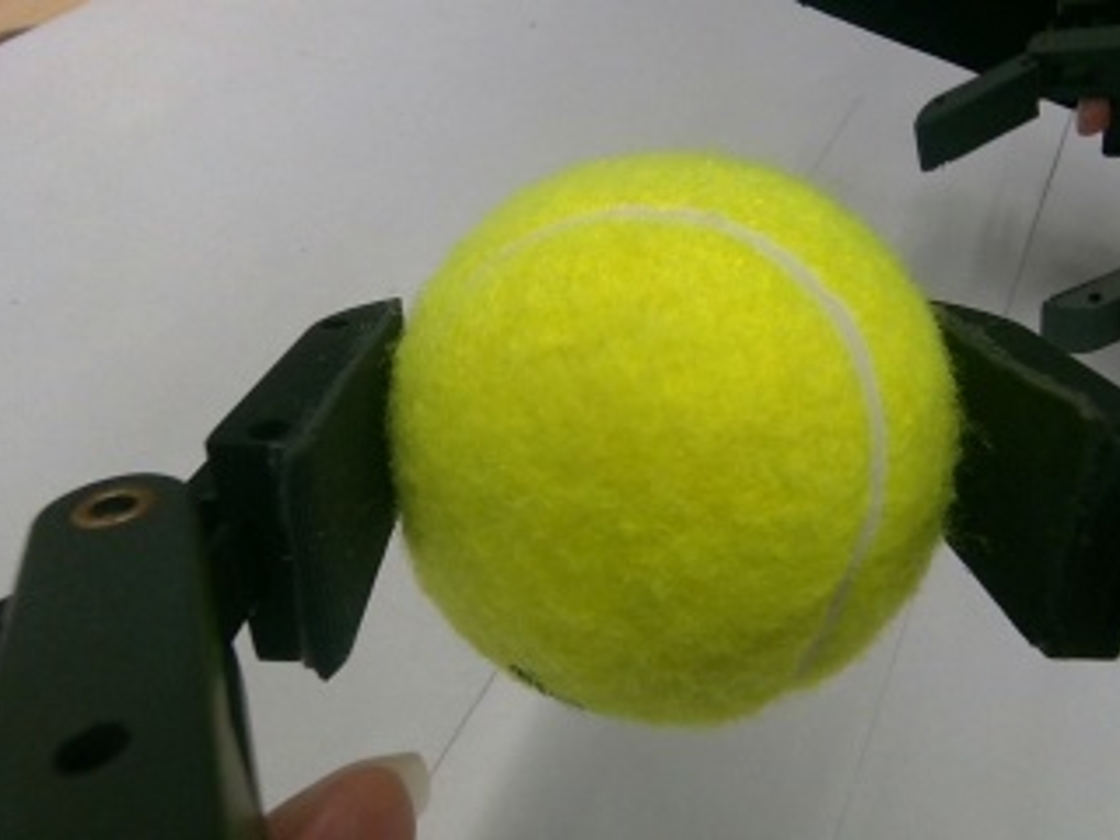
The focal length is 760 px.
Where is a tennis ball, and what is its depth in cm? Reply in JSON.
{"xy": [673, 432], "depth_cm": 7.5}
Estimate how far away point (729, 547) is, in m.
0.077
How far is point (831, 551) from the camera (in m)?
0.079
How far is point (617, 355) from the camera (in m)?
0.076
